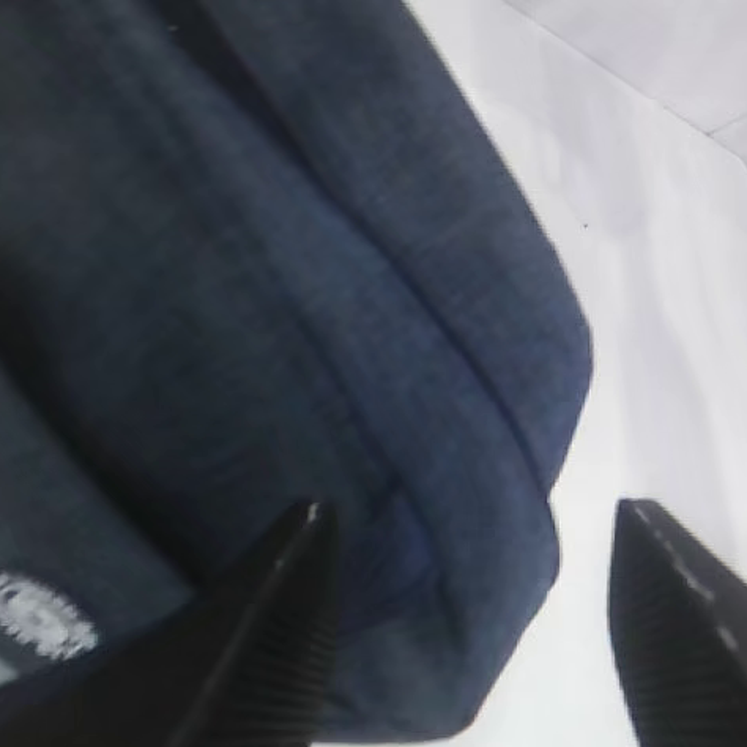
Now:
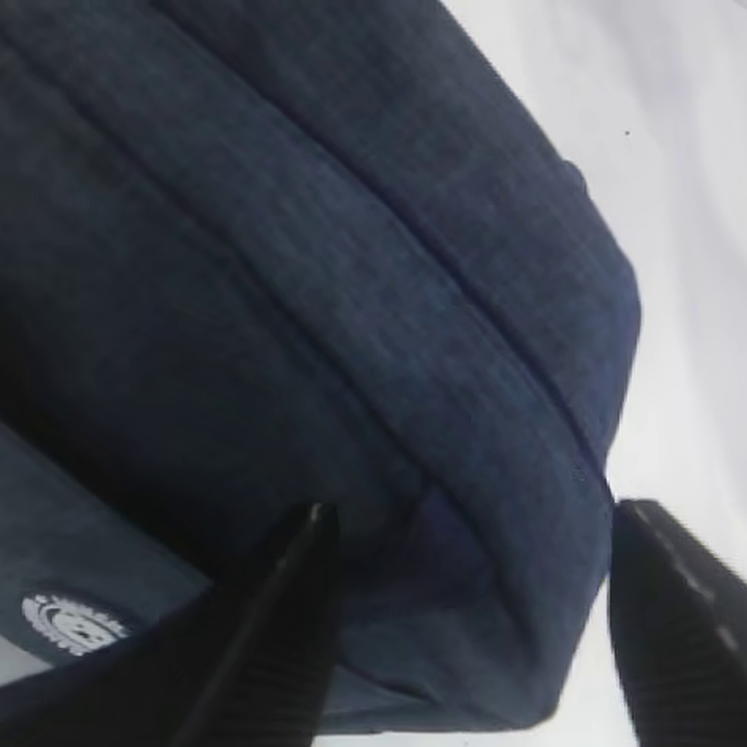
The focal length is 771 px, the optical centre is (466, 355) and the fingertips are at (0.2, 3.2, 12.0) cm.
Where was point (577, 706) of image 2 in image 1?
[492, 720]
